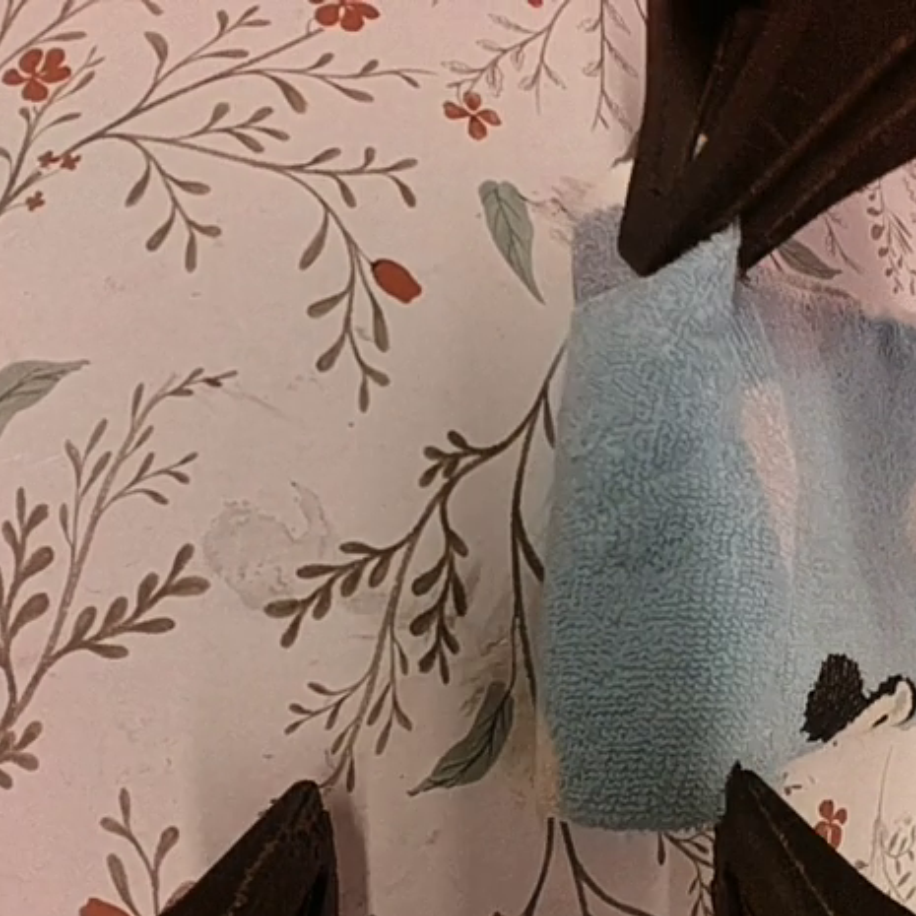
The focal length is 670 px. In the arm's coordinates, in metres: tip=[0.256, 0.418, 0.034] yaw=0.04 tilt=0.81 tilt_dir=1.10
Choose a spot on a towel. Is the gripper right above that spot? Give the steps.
Towel: pixel (769, 586)
Going straight down, the gripper lands at: (461, 781)
Error right in the picture ≈ 0.037 m
Error up in the picture ≈ 0.034 m
Picture right, in the arm's axes = (cos(yaw), sin(yaw)) = (cos(0.04), sin(0.04)) = (0.999, 0.040)
Picture up, in the arm's axes = (-sin(yaw), cos(yaw)) = (-0.040, 0.999)
Move = error right × picture right + error up × picture up = 0.037 × (0.999, 0.040) + 0.034 × (-0.040, 0.999) = (0.036, 0.035) m
Target = tip + move = (0.256, 0.418) + (0.036, 0.035) = (0.292, 0.453) m
Length of the move = √(0.036² + 0.035²) = 0.050 m
Lined up (within 0.02 m)? 0.050 ≥ 0.02, so no
